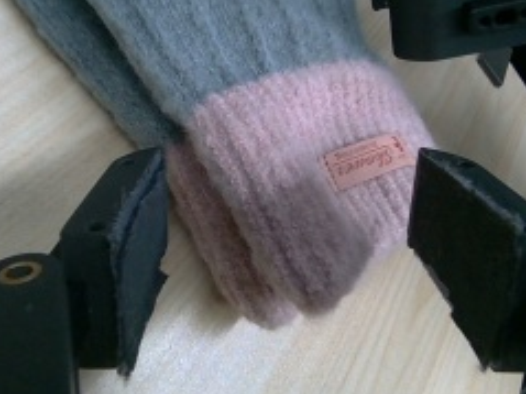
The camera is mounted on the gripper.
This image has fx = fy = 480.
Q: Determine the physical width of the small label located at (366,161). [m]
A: 0.011 m
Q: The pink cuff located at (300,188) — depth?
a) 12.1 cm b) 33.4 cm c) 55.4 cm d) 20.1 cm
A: a
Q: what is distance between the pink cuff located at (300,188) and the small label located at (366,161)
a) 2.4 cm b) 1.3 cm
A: a
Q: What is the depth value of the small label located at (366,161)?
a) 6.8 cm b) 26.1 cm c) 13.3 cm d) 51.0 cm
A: c
